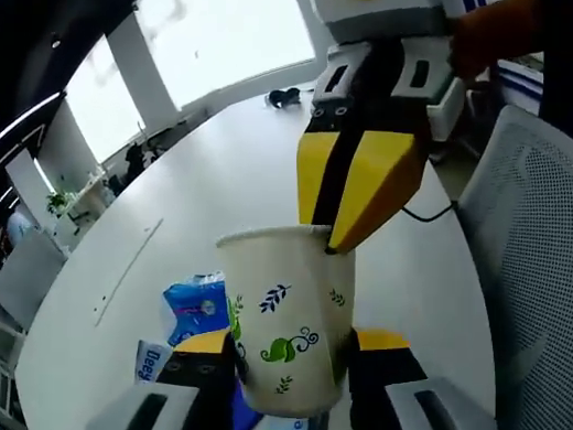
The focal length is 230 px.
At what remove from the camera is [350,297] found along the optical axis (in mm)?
95

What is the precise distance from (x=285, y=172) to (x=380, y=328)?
1.159 ft

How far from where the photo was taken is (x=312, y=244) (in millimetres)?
84

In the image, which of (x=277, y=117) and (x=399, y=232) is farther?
(x=277, y=117)

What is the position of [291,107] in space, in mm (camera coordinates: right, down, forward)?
(23, -474, 951)

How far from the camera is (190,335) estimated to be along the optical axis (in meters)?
0.200

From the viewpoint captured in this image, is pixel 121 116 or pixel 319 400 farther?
pixel 121 116

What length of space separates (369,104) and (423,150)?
0.032m

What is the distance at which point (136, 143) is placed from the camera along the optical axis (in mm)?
2118

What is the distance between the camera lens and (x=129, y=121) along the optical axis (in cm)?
267.4

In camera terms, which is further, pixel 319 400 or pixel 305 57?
pixel 305 57

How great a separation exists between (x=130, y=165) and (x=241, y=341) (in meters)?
2.752

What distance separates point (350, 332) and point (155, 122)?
3336mm

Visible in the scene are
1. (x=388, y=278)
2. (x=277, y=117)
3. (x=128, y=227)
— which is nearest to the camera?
(x=388, y=278)

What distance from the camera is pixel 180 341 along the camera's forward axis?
0.197 m

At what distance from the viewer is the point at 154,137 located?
2.329 meters

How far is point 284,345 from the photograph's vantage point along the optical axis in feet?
0.250

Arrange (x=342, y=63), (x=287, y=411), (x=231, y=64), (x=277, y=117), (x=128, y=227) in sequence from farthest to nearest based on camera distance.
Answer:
(x=231, y=64), (x=277, y=117), (x=128, y=227), (x=342, y=63), (x=287, y=411)

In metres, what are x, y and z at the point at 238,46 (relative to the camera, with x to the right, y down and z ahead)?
(-0.485, -1.762, 1.932)

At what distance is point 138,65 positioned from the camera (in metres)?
2.063

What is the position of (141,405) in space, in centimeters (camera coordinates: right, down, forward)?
(-4.4, 5.7, 4.2)

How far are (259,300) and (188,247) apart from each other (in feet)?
1.094

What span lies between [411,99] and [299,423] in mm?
216
